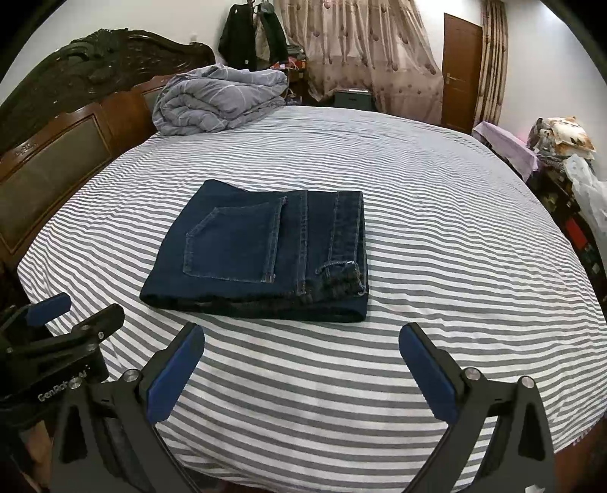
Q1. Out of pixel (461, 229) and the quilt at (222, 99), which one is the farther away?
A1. quilt at (222, 99)

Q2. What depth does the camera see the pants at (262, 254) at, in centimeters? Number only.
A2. 30.5

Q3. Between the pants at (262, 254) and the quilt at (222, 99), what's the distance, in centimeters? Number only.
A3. 86.4

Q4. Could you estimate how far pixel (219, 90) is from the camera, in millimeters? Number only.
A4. 760

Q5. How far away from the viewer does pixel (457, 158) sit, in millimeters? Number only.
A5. 686

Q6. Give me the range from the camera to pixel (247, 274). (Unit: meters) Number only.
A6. 0.287

